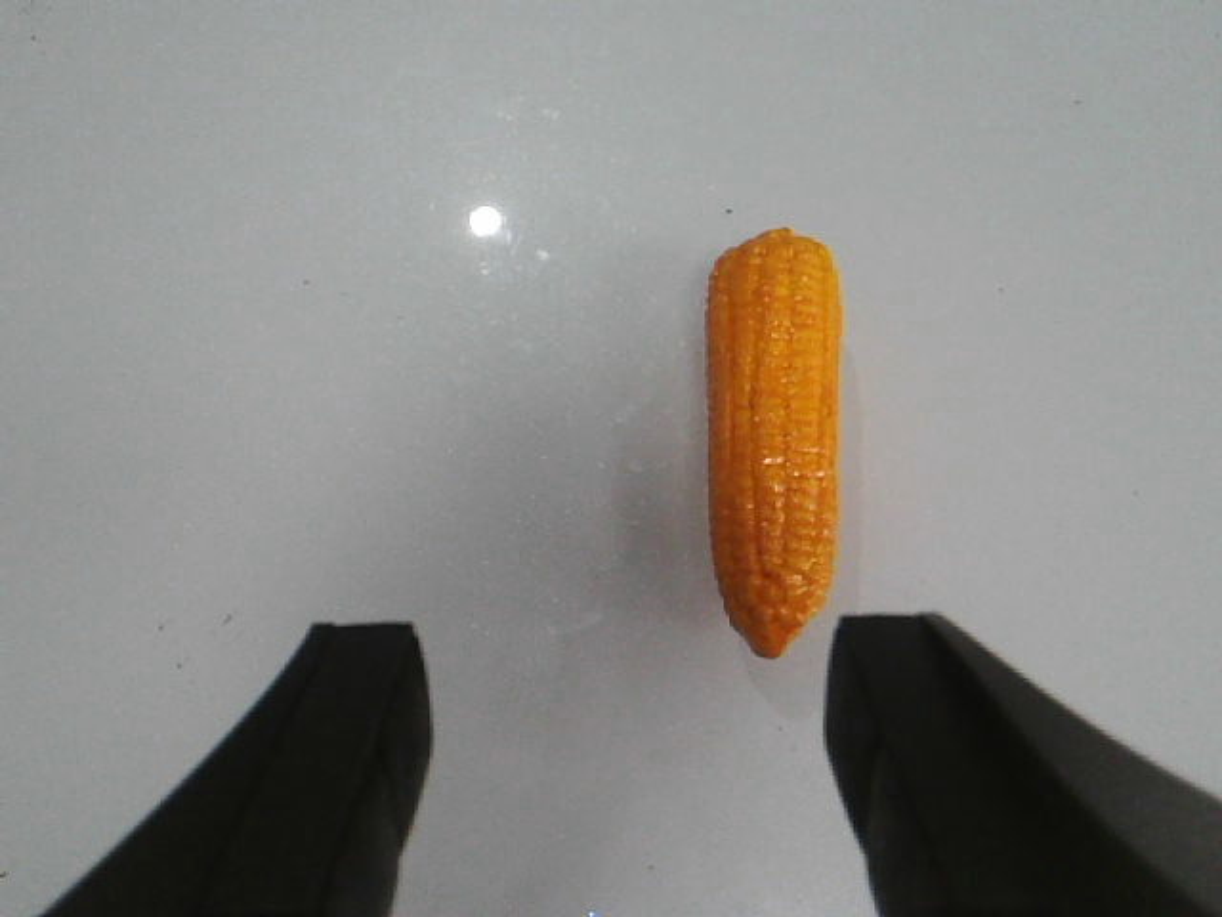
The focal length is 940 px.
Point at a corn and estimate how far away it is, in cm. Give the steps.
Position in the image: (774, 287)
Edges: (774, 230), (774, 656)
Span in pixels = 656 - 230 = 426 px
Physical span ≈ 13.5 cm
Depth = focal length × physical span / span in pixels = 940 × 13.5 / 426 = 29.8 cm
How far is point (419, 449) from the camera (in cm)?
33.6
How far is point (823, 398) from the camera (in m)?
0.29
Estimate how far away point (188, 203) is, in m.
0.37
